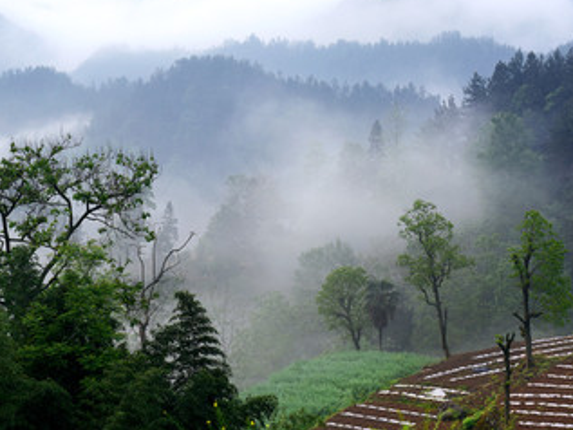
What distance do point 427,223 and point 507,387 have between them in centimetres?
1735

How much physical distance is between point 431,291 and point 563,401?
38.2 m

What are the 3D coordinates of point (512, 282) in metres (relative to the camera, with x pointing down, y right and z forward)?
(4.77, 15.87, 61.45)

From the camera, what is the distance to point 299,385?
3746 cm

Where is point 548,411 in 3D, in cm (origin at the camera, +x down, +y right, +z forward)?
(557, 743, 2486)

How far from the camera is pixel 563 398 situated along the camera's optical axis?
2607 centimetres

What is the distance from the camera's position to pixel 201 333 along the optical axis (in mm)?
18315

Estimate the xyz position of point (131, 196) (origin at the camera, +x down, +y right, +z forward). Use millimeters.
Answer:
(-608, -4986, 27303)

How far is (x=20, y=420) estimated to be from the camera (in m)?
15.6

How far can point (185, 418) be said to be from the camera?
16.0 meters

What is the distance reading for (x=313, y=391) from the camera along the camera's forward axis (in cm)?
3592

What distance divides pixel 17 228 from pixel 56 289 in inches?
208

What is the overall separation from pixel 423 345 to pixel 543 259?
32478mm

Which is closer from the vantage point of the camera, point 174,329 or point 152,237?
point 174,329

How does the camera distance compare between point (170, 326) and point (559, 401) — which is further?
point (559, 401)

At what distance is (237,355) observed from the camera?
70.3 meters

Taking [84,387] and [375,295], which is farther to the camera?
[375,295]

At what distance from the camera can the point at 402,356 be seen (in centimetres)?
4201

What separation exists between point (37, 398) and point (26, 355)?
8.10 ft

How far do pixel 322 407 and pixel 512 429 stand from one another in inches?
425

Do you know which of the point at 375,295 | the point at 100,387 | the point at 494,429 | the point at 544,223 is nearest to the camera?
the point at 100,387

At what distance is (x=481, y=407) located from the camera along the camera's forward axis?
2664 cm

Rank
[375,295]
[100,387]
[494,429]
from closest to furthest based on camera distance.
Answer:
[100,387]
[494,429]
[375,295]
